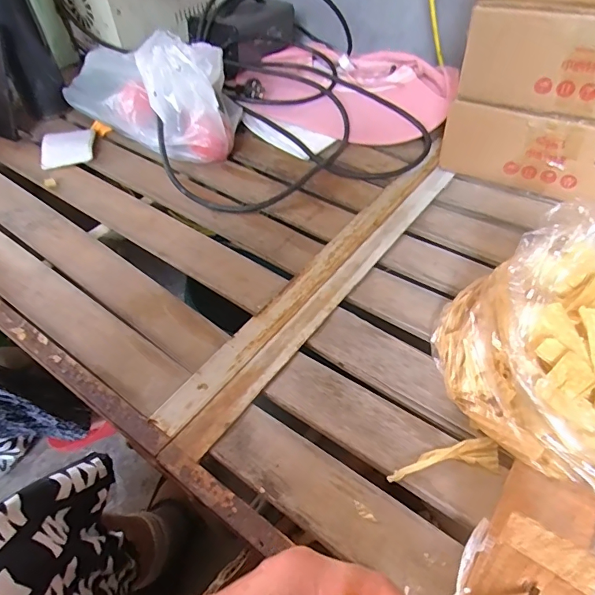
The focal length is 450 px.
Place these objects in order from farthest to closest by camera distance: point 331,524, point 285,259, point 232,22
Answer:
point 232,22 > point 285,259 > point 331,524

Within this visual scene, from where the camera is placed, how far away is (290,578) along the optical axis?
0.22m

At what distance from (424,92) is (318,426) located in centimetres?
61.5

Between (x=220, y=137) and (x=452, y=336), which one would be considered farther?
(x=220, y=137)

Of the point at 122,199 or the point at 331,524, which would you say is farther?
the point at 122,199

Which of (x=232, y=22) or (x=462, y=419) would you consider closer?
(x=462, y=419)

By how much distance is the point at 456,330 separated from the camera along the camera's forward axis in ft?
1.41

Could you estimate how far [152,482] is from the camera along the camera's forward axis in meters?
0.75

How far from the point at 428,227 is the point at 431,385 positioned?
0.804ft

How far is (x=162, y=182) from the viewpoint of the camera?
2.172ft

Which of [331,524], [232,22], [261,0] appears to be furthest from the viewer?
[261,0]

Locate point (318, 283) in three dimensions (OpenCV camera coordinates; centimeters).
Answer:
(2.4, -1.6, 52.8)

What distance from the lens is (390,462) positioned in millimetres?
380

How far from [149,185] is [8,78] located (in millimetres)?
342

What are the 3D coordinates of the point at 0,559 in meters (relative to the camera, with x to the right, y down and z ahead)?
(-0.192, 0.169, 0.293)

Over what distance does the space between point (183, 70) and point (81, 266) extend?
0.31 meters

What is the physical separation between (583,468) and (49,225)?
0.64 meters

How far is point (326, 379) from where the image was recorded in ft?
1.43

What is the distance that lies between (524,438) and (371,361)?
0.500 feet

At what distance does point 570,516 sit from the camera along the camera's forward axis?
0.32m

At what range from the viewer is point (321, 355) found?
1.520ft

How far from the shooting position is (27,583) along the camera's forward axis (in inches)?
11.70

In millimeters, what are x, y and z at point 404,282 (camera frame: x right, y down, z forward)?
(124, -17, 522)
